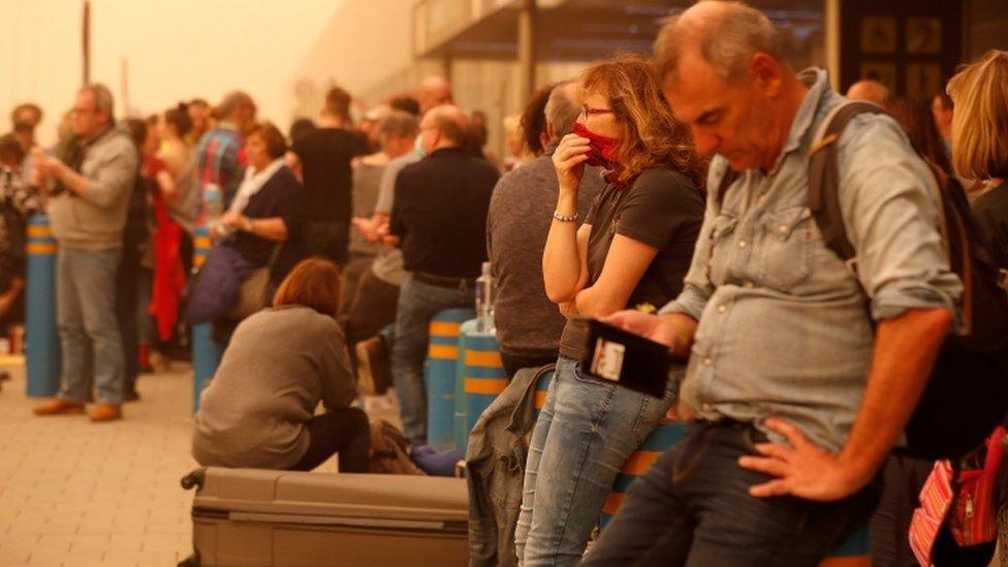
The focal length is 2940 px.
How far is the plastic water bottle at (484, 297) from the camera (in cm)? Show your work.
Edges: (482, 263), (486, 332)
True size ~ 32.1 cm
Size in pixels = sqrt((486 - 482)**2 + (332 - 263)**2) = 69 px
Depth = focal length * true size / size in pixels = 2940 * 32.1 / 69 = 1367.7 cm
